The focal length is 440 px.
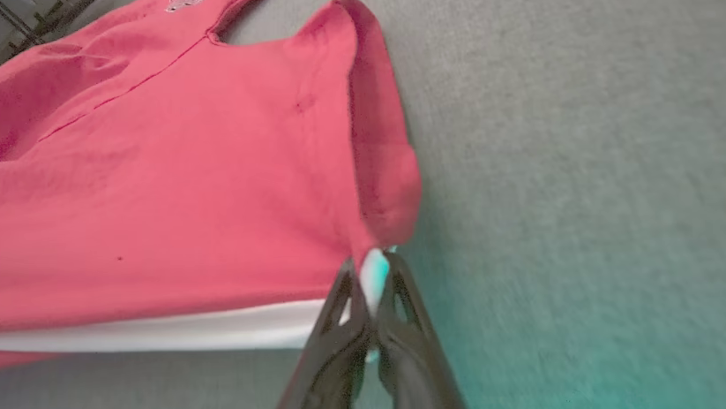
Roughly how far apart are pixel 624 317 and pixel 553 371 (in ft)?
0.067

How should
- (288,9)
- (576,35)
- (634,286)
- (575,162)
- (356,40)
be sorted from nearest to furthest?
(634,286) < (575,162) < (576,35) < (356,40) < (288,9)

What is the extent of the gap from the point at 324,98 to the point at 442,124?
0.141ft

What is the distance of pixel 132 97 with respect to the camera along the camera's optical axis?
0.237 metres

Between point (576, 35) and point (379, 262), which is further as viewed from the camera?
point (576, 35)

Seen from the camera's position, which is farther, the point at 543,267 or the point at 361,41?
the point at 361,41

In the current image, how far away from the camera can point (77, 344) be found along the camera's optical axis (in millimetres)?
146

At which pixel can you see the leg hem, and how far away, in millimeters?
[376, 269], 98 millimeters

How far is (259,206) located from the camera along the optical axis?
15.4 centimetres

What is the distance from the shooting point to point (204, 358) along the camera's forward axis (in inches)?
5.64

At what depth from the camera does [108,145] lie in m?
0.217

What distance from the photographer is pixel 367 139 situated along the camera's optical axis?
0.145 meters

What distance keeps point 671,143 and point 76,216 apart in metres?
0.222

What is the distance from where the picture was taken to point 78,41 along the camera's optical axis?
0.980ft

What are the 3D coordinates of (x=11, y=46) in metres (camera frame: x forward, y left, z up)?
(2.339, 1.879, 0.844)

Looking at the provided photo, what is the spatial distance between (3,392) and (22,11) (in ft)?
10.213

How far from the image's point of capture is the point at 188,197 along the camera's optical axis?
17.1 centimetres

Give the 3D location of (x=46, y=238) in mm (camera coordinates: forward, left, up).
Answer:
(185, 136, -15)
